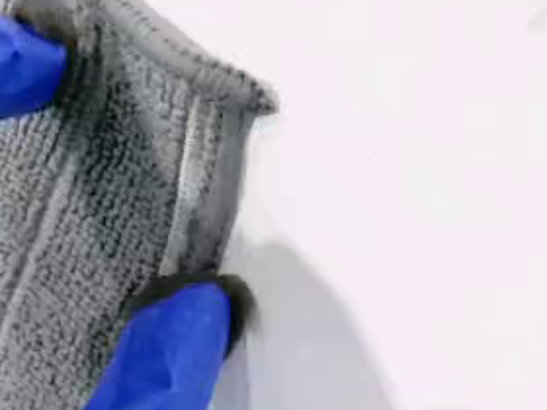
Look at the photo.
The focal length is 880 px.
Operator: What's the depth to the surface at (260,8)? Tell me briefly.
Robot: I'd estimate 5.3 in.
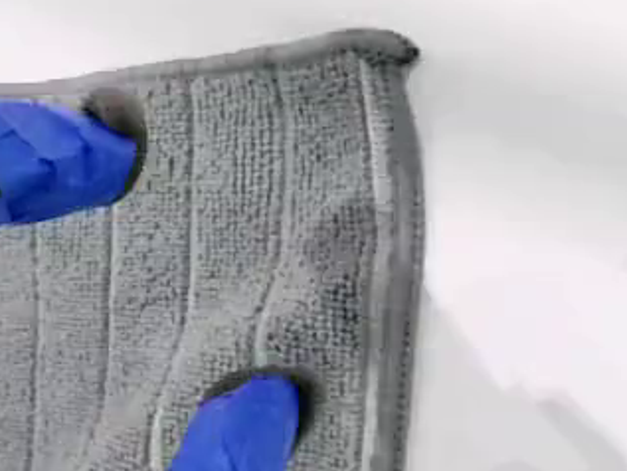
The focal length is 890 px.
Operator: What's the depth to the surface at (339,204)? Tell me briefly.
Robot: I'd estimate 6.4 in.
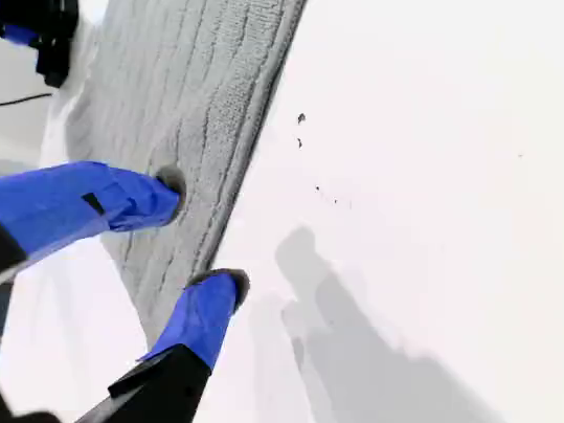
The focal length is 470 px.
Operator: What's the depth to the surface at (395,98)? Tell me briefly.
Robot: I'd estimate 4.7 in.
